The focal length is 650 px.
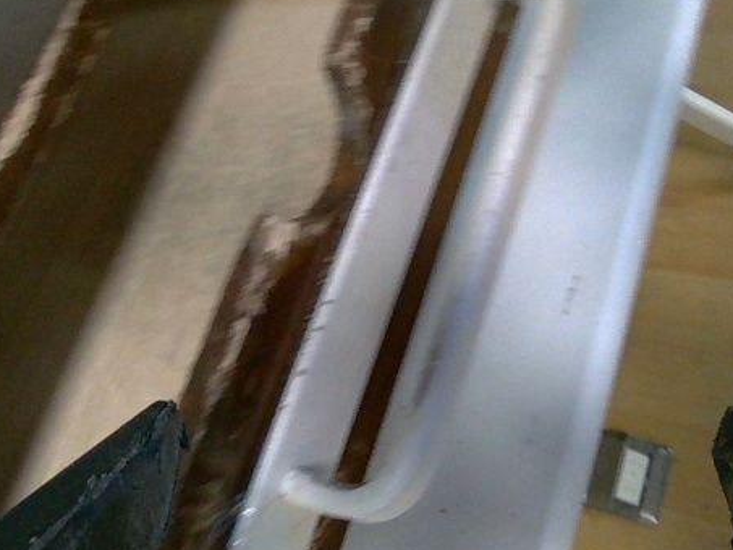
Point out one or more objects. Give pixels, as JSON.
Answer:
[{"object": "small metal plate", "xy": [635, 478]}]

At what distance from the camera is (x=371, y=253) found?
6.35 inches

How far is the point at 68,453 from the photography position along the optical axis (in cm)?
24.2

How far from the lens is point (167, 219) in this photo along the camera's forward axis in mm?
266

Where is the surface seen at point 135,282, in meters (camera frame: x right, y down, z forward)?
(-0.092, 0.003, 0.259)

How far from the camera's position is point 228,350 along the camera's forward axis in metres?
0.14

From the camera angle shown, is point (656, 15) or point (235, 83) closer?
point (235, 83)

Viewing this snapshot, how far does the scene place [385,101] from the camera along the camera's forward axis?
16.6 centimetres

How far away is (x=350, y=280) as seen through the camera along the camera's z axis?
0.512 feet

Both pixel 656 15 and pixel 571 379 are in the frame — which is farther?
pixel 656 15

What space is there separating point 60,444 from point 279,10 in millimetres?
205

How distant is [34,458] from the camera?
24.4 cm

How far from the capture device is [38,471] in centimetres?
24.3

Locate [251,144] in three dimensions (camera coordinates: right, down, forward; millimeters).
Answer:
(-47, -53, 269)

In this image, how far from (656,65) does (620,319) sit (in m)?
0.15

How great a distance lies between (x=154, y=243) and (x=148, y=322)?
3.4 centimetres

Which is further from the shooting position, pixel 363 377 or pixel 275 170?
pixel 275 170

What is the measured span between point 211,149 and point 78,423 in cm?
12.2
